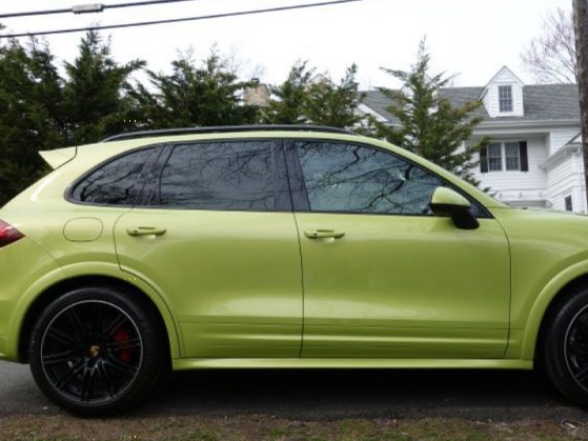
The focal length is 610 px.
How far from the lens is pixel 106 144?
4.10 meters

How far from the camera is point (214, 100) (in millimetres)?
12657

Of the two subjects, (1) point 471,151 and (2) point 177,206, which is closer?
(2) point 177,206

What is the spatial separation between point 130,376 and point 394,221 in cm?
179

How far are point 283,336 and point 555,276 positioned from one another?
5.34 feet

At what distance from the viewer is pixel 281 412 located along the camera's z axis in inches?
146

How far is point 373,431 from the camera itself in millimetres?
3307

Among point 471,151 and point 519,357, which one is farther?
point 471,151

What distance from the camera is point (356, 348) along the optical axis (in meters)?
3.51

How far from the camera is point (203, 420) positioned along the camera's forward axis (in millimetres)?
3553

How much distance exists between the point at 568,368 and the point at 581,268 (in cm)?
58

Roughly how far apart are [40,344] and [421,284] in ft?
7.36

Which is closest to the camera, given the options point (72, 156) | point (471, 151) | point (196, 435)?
point (196, 435)

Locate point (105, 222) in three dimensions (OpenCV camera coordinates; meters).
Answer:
(-1.12, 0.01, 3.72)

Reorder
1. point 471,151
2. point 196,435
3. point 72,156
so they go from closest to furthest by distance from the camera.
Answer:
point 196,435, point 72,156, point 471,151

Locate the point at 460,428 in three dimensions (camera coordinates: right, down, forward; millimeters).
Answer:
(914, 1147, 3287)

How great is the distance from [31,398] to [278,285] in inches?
76.3

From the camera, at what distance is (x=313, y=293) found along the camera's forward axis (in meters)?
3.53

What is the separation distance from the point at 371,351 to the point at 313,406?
23.0 inches

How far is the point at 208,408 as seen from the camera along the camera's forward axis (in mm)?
3781

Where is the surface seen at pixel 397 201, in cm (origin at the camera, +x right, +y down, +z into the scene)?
(63, -12, 369)

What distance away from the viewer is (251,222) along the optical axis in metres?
3.64
